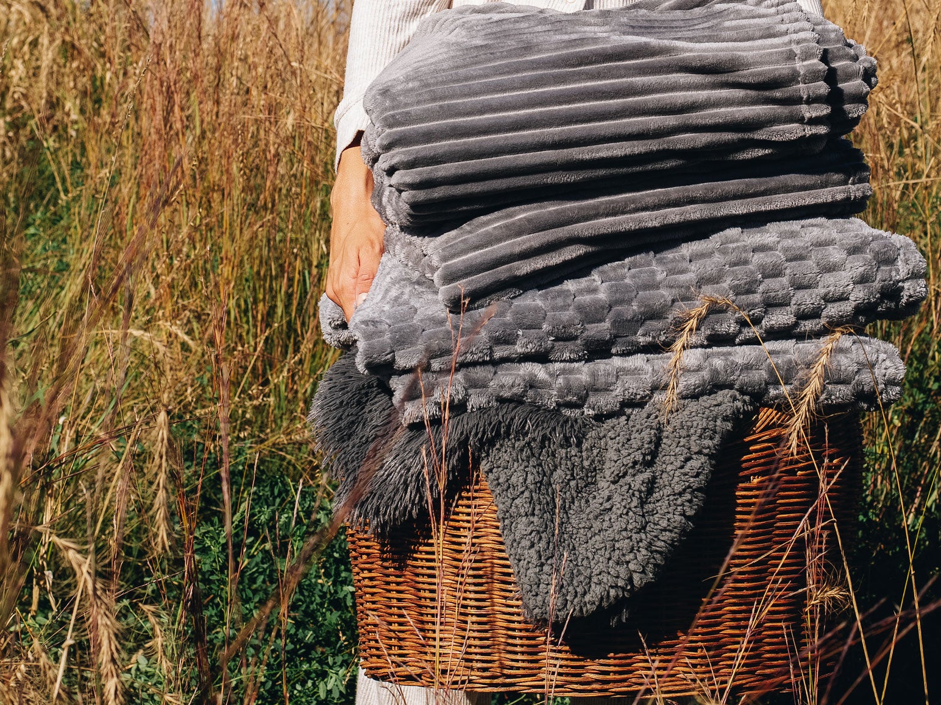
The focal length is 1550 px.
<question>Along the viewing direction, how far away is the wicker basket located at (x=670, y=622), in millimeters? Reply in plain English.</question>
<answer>From where the picture was taken, the wicker basket located at (x=670, y=622) is about 1310 millimeters away.</answer>
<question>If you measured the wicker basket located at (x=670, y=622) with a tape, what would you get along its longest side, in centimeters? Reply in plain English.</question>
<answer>From one end to the other, the wicker basket located at (x=670, y=622) is roughly 42.0 centimeters.</answer>
